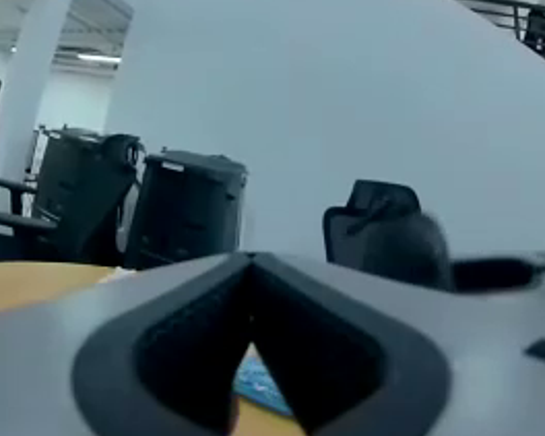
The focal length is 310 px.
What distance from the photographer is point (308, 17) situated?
1972 millimetres

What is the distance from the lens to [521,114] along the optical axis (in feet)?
5.986

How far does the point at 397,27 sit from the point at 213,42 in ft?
4.707

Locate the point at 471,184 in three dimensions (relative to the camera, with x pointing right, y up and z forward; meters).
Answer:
(1.357, 0.147, 1.977)

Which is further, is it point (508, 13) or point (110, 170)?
point (508, 13)

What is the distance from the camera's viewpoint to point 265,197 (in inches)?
87.04

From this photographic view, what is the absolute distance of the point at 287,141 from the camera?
213.5 centimetres

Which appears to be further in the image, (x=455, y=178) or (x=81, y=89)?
(x=81, y=89)

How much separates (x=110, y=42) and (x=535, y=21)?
613.9 cm

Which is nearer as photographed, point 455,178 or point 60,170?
point 60,170

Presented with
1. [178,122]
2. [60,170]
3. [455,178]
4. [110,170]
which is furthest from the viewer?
[178,122]

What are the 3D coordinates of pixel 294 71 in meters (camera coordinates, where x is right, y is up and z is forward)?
(0.167, 1.034, 2.053)

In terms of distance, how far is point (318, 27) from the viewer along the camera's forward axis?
1972 mm

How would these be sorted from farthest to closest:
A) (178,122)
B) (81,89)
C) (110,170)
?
(81,89)
(178,122)
(110,170)

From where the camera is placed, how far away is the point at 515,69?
1.770 m

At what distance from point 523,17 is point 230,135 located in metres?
4.231

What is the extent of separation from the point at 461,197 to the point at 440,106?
63.7 cm

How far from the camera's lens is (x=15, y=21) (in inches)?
112.81

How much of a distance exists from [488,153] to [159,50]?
8.738 ft

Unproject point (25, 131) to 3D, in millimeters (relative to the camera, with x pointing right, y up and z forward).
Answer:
(-1715, 475, 1759)

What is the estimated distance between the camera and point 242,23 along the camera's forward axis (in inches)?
81.29

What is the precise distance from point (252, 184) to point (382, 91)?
3.698 ft

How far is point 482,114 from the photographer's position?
1879 mm
